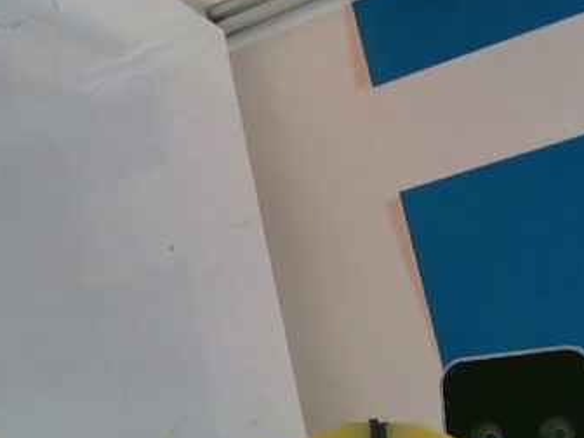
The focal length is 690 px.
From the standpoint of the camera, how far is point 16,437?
350 millimetres

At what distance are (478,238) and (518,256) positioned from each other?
4.0 centimetres

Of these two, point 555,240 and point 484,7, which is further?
point 484,7

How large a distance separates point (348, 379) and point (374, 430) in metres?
0.588

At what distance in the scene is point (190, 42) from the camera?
2.096 ft

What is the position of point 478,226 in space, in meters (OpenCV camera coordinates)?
(0.175, 0.007, 0.625)

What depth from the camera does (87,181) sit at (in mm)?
455

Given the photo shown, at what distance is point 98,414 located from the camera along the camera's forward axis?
0.404 m

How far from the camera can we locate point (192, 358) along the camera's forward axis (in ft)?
1.637

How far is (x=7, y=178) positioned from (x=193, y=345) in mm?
181

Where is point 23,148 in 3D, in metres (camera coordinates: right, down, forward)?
(-0.153, -0.041, 0.411)

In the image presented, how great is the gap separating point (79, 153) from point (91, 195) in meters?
0.028

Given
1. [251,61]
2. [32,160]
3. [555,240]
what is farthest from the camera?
[251,61]

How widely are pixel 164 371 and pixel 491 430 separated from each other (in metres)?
0.327

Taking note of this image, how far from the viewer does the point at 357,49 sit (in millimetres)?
701

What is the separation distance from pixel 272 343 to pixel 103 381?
219mm

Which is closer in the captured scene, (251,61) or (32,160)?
(32,160)

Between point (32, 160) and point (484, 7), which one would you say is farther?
point (484, 7)

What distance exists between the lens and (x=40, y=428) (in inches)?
14.40

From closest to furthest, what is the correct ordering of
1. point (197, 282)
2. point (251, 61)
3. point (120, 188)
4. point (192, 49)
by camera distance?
point (120, 188)
point (197, 282)
point (192, 49)
point (251, 61)

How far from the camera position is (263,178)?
2.302ft

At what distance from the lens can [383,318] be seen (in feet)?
2.143

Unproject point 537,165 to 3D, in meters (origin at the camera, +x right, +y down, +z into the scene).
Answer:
(0.226, -0.049, 0.608)
